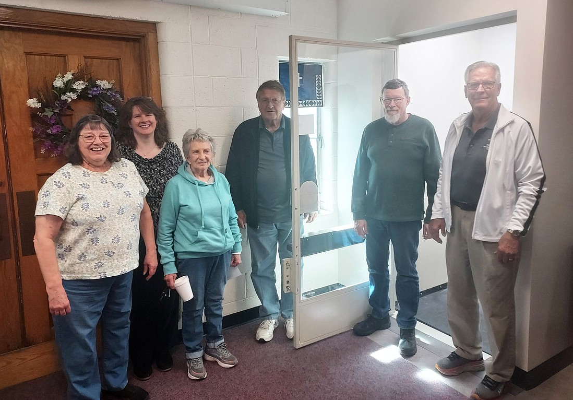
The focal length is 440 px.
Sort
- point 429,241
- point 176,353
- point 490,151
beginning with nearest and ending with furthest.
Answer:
point 490,151, point 176,353, point 429,241

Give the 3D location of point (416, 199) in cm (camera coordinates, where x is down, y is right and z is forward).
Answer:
(0, 78, 262)

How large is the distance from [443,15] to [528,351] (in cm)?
187

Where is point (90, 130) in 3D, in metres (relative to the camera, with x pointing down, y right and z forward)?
(-0.31, -0.87, 1.94)

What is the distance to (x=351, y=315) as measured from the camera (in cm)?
299

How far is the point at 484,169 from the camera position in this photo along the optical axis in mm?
2129

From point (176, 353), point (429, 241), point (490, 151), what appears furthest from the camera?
point (429, 241)

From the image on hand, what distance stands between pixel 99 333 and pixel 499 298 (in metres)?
2.23

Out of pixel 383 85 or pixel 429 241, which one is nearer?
pixel 383 85

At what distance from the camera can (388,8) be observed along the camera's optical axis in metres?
2.82

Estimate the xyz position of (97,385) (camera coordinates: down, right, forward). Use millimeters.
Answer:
(880, -897, 2075)

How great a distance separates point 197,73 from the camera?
2687mm

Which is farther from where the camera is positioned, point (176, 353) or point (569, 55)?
point (176, 353)

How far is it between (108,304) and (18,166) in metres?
0.89

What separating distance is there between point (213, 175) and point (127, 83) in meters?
0.76

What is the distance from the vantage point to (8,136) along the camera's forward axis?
2.24 metres

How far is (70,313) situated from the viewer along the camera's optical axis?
1.91m

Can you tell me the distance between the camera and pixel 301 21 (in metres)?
3.08

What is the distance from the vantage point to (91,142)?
194 centimetres

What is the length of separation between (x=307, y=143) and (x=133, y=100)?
1.02 m

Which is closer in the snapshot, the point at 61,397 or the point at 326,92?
the point at 61,397

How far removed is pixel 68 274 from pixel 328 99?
5.90ft

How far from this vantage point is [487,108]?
7.01ft
